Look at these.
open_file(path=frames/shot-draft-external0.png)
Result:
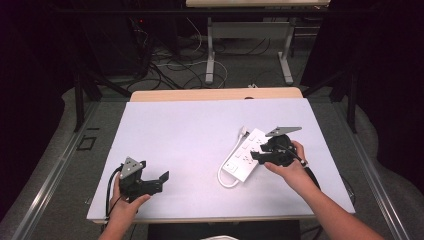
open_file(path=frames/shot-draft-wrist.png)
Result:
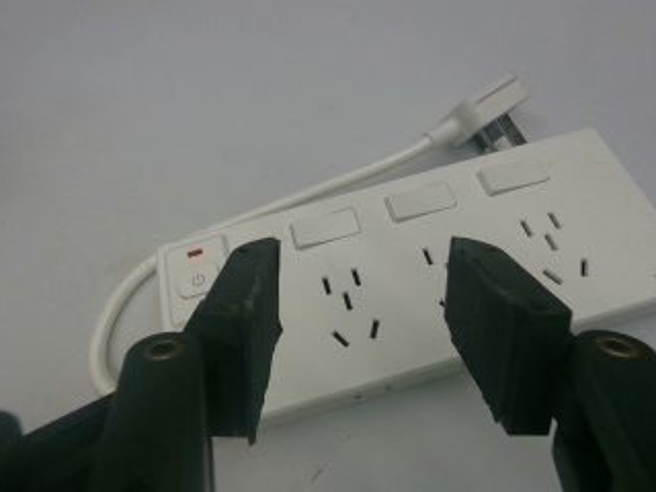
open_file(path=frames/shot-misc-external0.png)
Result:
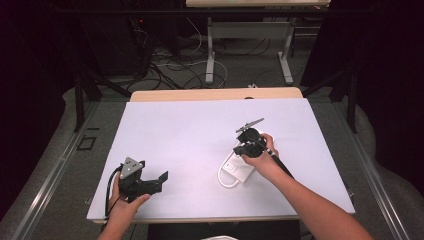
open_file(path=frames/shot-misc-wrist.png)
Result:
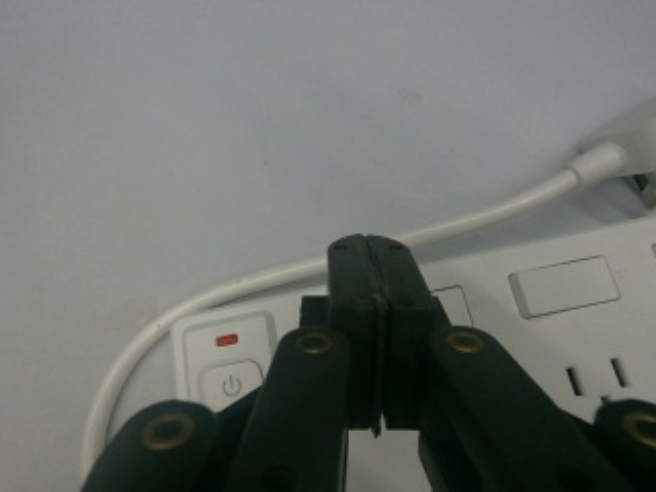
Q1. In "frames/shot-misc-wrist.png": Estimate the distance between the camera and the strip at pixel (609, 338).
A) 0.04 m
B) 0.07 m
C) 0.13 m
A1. C) 0.13 m

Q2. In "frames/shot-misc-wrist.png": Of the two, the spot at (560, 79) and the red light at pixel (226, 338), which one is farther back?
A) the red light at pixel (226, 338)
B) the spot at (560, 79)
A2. B) the spot at (560, 79)

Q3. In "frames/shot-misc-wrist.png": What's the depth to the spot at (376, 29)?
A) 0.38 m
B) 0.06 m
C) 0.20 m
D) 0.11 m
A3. C) 0.20 m

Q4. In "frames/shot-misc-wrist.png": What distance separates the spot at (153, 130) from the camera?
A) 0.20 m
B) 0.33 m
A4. A) 0.20 m

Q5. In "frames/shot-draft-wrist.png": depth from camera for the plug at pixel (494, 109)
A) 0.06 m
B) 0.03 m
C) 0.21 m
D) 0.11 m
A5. C) 0.21 m

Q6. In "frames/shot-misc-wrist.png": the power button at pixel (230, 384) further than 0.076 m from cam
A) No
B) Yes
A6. B) Yes

